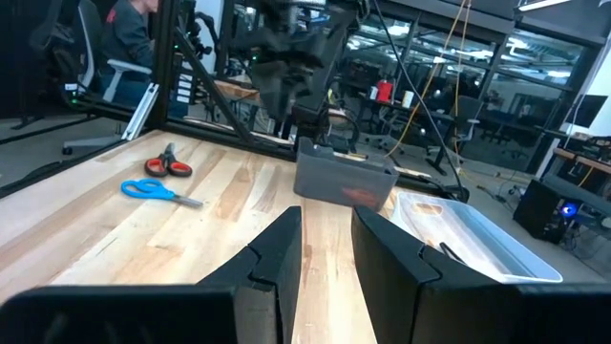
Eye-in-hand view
Input: How far into the scene is the spot at pixel (549, 22), counting from the camera?
1: 3.85 metres
2: 2.45 metres
Output: 1
Input: Along the viewing direction, how far away is the spot at pixel (93, 240)?
1: 0.76 metres
2: 0.16 metres
3: 0.07 metres
4: 0.35 metres
Output: 4
Input: Along the viewing direction, how far away is the spot at pixel (340, 200)?
1: 0.31 metres
2: 1.12 metres
3: 0.16 metres
4: 0.59 metres
Output: 4
Input: What's the 3D distance the spot at pixel (137, 112) to the spot at pixel (340, 200)?
1: 0.92 metres
2: 0.48 metres
3: 0.13 metres
4: 0.25 metres
Output: 2
Input: Of the spot at pixel (137, 112) and the spot at pixel (548, 31), which has the smaller depth?
1: the spot at pixel (137, 112)
2: the spot at pixel (548, 31)
Output: 1
Input: what depth is the spot at pixel (537, 43) at
1: 6.45 metres
2: 2.35 metres
3: 3.89 metres
Output: 3
